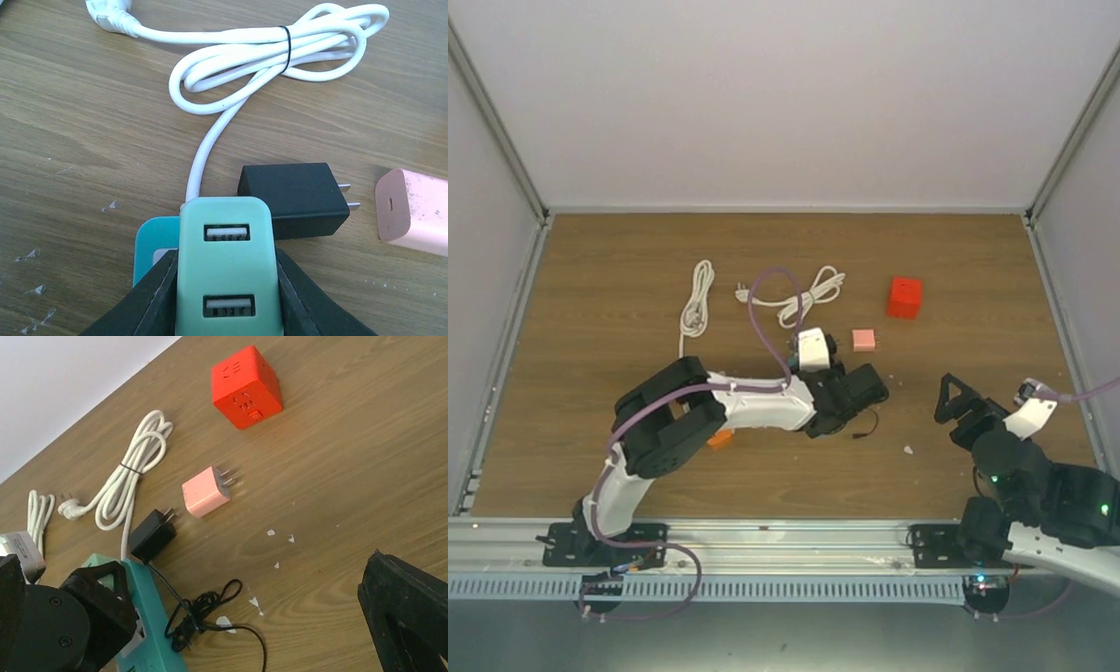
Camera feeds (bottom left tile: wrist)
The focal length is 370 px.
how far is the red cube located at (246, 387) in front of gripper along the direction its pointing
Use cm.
30.6 cm.
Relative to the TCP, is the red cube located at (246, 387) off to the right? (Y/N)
Y.
